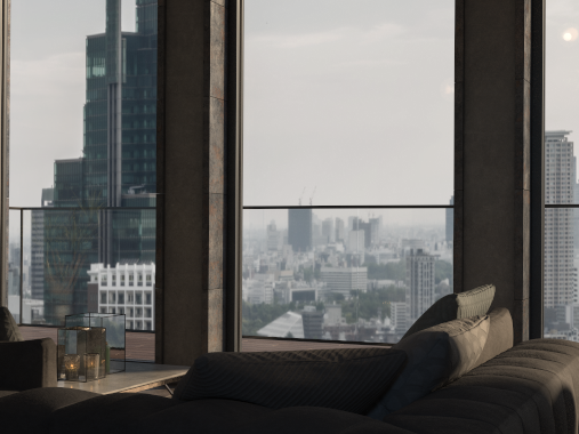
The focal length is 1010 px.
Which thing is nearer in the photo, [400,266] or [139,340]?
[400,266]

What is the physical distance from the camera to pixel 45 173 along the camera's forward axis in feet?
23.3

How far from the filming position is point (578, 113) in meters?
5.72

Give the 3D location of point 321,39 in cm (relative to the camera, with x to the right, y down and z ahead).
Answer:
(20, -111, 631)

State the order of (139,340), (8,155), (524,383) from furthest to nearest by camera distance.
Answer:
(8,155) → (139,340) → (524,383)

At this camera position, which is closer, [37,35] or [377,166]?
[377,166]

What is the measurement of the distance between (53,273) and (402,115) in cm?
272

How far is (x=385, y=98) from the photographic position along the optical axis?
20.2 ft

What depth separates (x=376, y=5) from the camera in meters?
6.18

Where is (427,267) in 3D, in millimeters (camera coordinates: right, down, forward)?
(819, 303, 6031)

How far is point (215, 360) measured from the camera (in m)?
2.12

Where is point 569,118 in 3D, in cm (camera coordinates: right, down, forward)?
(157, -55, 574)

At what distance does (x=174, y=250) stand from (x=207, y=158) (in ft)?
2.07

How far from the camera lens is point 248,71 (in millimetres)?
6501

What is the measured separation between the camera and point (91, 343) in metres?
4.26

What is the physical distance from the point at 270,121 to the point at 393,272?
1247mm

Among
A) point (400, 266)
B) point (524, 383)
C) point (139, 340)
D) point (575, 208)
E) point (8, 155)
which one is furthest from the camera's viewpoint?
point (8, 155)

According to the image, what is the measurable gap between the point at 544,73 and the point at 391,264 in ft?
4.64

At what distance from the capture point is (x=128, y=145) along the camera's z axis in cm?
683

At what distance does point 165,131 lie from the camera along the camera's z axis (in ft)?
21.1

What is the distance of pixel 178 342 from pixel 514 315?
2107mm

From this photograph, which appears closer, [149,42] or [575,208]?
[575,208]

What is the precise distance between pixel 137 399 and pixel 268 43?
4.56 metres
